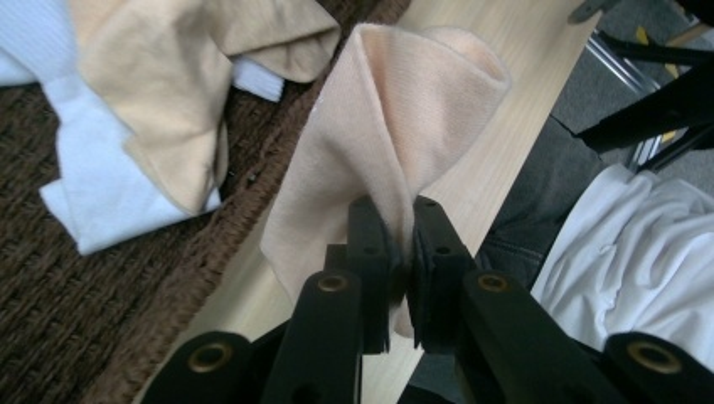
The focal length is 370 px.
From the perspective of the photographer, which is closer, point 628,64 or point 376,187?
point 376,187

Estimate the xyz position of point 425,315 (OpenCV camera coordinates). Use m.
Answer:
(0.015, 0.025, 0.081)

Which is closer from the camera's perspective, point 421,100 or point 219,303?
point 421,100

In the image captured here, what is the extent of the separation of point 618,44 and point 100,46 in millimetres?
1417

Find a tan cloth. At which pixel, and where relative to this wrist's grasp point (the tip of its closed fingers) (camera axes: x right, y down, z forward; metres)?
(184, 93), offset (-0.107, -0.069, 0.091)

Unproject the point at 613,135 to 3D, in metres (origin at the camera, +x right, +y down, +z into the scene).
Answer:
(0.378, -0.099, 0.535)

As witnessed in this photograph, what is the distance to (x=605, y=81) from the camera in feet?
3.843

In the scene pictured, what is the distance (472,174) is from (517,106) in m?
0.078

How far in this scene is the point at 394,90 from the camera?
8.7cm

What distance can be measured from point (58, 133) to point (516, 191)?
1.276 feet

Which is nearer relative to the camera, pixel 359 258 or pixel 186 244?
pixel 359 258

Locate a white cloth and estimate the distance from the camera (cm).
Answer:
(93, 169), 20.3 cm

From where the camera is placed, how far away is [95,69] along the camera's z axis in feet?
0.622

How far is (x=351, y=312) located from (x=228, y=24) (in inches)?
8.77

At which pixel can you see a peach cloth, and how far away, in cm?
[396,143], 9.1 cm

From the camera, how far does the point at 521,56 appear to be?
326mm

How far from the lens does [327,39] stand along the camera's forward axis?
0.250m

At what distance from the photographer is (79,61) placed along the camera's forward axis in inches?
7.46

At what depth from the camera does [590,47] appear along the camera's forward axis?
1.151 meters

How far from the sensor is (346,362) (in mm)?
53
